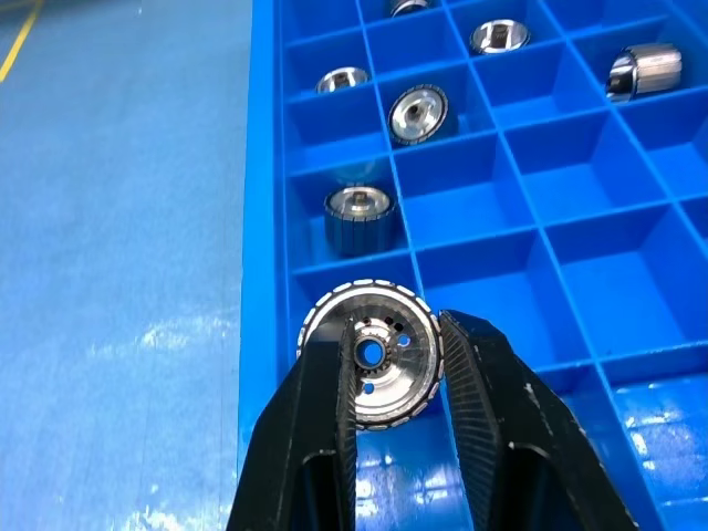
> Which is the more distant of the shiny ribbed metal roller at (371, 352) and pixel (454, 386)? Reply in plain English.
Depth comparison of the shiny ribbed metal roller at (371, 352) and pixel (454, 386): the farther is the shiny ribbed metal roller at (371, 352).
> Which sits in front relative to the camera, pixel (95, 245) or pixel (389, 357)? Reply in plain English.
For pixel (95, 245) versus pixel (389, 357), closer to the camera is pixel (389, 357).
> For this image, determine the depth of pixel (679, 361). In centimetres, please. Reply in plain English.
Pixel (679, 361) is at a depth of 15.2 cm.
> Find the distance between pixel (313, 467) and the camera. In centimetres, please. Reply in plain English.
Looking through the camera, pixel (313, 467) is about 6.2 cm away.
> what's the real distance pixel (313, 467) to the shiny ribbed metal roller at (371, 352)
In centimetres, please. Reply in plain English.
The segment joining pixel (313, 467) and the shiny ribbed metal roller at (371, 352) has a length of 5.6 cm.
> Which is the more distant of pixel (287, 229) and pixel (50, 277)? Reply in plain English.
For pixel (287, 229) versus pixel (50, 277), the deeper object is pixel (50, 277).
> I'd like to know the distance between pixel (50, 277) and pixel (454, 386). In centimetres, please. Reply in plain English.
Pixel (50, 277) and pixel (454, 386) are 26.0 cm apart.
